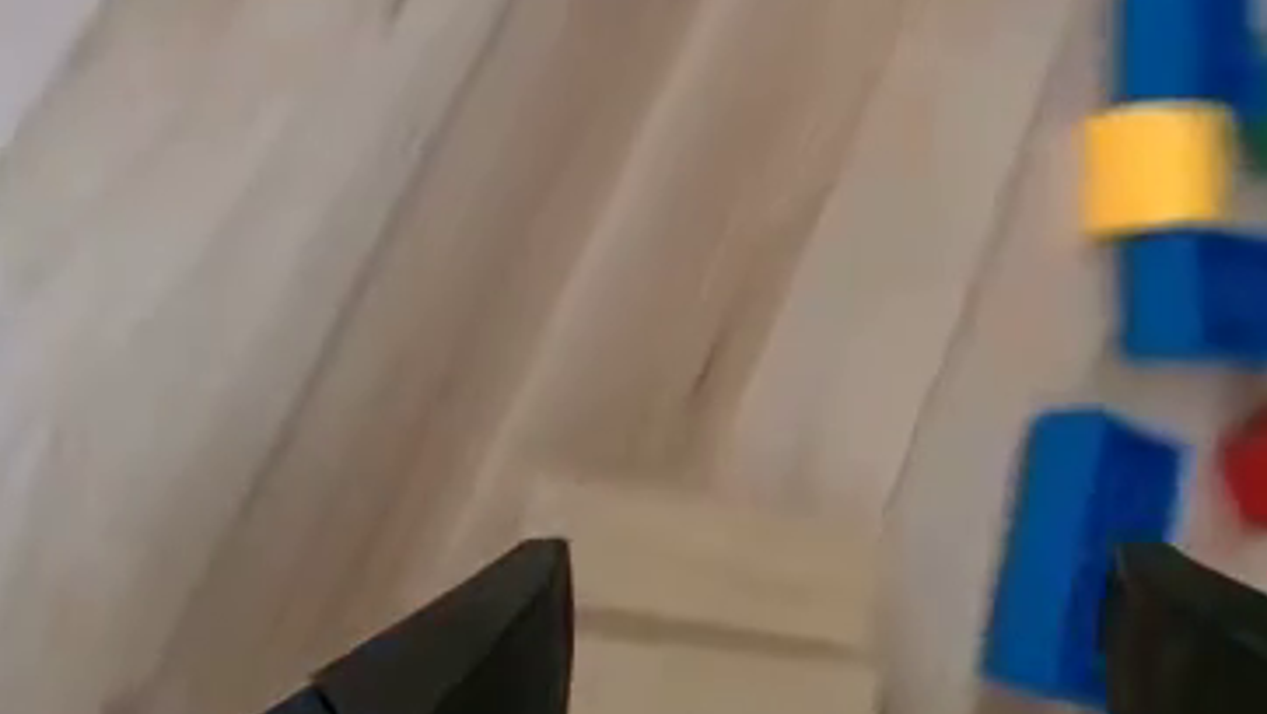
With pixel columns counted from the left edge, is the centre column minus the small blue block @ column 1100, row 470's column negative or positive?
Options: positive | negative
negative
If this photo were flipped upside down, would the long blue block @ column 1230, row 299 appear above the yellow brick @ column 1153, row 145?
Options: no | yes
yes
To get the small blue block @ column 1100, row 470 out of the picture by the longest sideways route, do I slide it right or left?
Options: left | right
left
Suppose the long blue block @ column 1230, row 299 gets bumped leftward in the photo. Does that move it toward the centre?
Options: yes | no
yes
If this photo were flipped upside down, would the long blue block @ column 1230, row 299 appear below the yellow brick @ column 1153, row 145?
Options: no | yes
no
